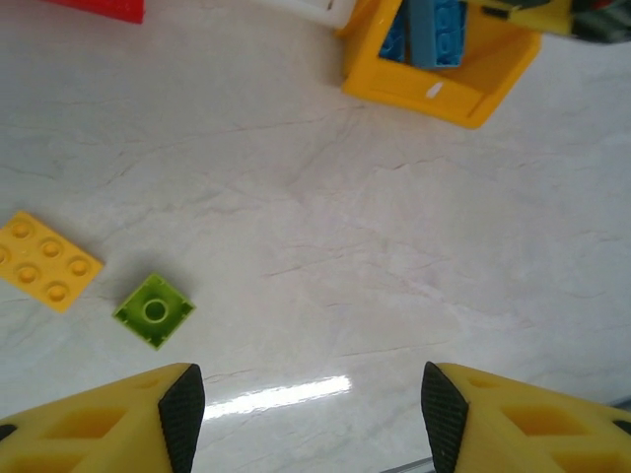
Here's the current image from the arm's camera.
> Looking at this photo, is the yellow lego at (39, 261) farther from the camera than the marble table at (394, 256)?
no
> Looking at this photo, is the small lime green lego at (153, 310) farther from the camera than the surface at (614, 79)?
no
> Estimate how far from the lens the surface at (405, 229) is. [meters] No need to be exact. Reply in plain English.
Along the camera's viewing axis, the surface at (405, 229) is 0.31 m out.
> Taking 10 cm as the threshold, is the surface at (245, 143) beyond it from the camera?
yes
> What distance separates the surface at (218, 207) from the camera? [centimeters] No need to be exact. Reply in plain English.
The distance from the camera to the surface at (218, 207) is 25 cm.
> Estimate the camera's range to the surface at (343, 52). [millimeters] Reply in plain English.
The camera is separated from the surface at (343, 52) by 283 mm.
